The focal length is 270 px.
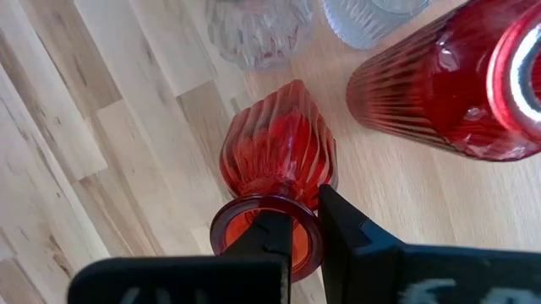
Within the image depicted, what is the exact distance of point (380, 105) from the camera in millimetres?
123

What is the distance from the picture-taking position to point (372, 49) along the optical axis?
187 mm

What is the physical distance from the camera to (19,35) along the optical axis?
240 millimetres

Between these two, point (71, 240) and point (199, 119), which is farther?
point (71, 240)

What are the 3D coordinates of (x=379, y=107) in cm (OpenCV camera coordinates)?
(4.8, -2.0, 12.5)

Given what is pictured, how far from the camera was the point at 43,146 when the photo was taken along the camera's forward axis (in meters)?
0.256

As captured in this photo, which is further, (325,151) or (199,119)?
(199,119)

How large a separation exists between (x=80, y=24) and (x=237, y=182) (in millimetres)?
233

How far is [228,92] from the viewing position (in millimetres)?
240

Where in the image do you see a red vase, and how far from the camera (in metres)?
[279, 160], 0.108 metres

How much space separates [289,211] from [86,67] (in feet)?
0.826

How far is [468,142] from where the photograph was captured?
0.080m

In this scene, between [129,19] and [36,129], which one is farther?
[36,129]

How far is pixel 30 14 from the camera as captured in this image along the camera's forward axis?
236 millimetres

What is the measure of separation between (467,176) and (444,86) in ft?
0.504

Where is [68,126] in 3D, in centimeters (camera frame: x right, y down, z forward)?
(-19.1, -2.4, 25.2)

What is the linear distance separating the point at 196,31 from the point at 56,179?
195mm

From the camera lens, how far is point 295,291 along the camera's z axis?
0.270 m
